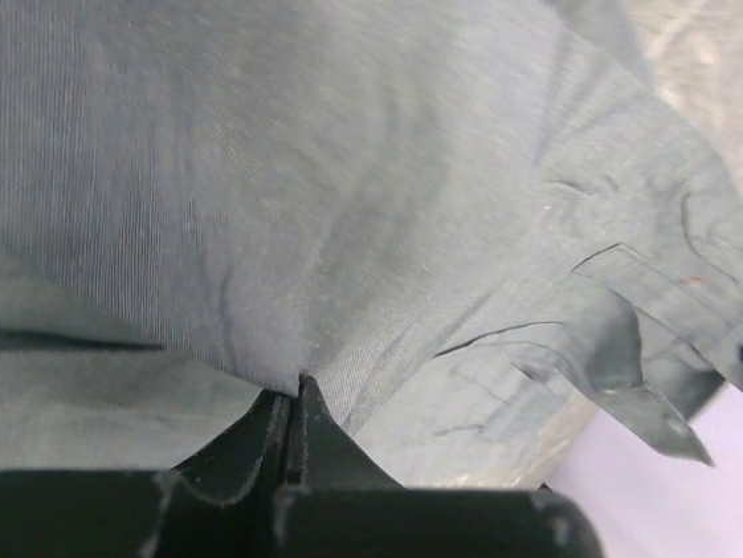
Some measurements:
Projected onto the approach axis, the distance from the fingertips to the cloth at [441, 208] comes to 88 millimetres.
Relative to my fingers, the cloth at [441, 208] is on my right.
